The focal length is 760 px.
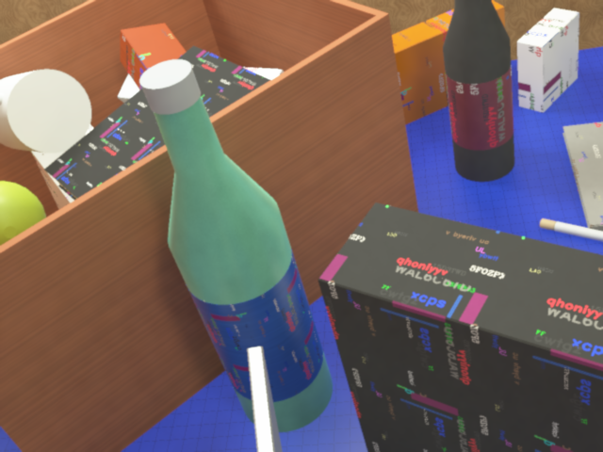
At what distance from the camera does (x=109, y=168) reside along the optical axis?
2.000 feet

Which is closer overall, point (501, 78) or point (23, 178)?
point (501, 78)

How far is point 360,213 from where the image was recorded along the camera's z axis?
67.3cm

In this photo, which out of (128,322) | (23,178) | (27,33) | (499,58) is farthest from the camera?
(23,178)

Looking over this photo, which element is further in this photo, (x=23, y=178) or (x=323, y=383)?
(x=23, y=178)

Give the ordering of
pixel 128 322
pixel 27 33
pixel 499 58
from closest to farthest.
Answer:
pixel 128 322, pixel 499 58, pixel 27 33

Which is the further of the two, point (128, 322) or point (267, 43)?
point (267, 43)

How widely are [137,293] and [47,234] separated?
0.090 meters

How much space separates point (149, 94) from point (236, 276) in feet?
0.416

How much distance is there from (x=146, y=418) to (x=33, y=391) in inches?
4.36

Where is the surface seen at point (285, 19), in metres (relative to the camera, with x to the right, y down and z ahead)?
(-0.014, -0.193, 0.705)

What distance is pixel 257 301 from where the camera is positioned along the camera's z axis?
494 millimetres

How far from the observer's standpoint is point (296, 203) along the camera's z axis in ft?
2.021

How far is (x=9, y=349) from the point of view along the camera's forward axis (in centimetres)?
50.2

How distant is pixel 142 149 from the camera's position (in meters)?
0.610

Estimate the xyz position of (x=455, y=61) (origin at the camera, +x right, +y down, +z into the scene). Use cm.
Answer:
(13.8, -14.7, 67.6)

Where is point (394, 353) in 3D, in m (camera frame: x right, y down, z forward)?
(0.048, 0.066, 0.392)

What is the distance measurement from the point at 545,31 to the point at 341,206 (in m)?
0.316

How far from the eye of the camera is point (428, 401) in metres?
0.406

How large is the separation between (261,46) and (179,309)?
0.317 m

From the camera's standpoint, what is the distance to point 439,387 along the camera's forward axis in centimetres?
39.0

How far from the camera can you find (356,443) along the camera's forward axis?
0.567 metres

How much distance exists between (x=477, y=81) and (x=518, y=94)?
0.195 meters
